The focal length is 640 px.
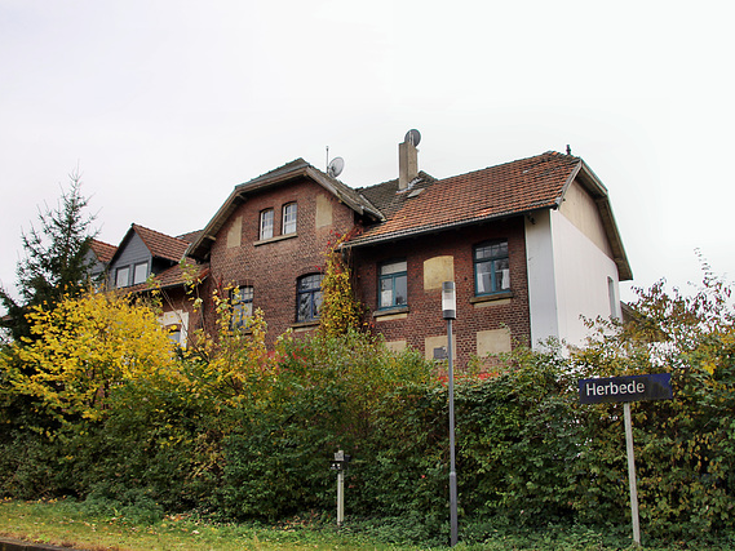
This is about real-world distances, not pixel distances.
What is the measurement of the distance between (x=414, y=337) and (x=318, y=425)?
23.7ft

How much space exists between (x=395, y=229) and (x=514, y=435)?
10.5 metres

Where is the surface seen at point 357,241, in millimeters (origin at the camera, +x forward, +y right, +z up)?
(19451, -317, 1020)

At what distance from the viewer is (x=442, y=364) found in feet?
38.2

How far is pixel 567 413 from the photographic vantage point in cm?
914

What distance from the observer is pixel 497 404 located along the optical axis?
31.8 ft

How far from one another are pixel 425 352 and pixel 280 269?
20.7 feet

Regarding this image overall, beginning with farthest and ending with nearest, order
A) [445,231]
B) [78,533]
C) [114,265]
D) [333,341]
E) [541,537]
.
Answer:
[114,265] > [445,231] > [333,341] > [78,533] > [541,537]

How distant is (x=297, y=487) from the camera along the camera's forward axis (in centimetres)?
1140

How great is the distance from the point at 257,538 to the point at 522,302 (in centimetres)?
955

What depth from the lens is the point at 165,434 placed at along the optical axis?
43.5 feet

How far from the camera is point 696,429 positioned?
8.29m

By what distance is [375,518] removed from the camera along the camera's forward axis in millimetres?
10357

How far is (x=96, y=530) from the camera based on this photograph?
34.8ft

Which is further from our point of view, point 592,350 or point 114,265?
point 114,265

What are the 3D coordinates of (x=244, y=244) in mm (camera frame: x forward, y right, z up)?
(22825, -4392, 1109)

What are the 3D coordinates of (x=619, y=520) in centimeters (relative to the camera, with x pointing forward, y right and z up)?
(854, 332, -324)

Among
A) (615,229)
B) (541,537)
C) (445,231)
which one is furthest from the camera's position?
(615,229)

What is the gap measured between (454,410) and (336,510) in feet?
9.24

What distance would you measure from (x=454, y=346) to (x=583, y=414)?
27.3ft

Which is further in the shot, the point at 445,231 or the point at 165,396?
the point at 445,231

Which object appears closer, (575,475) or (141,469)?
(575,475)

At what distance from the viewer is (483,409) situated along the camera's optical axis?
986cm
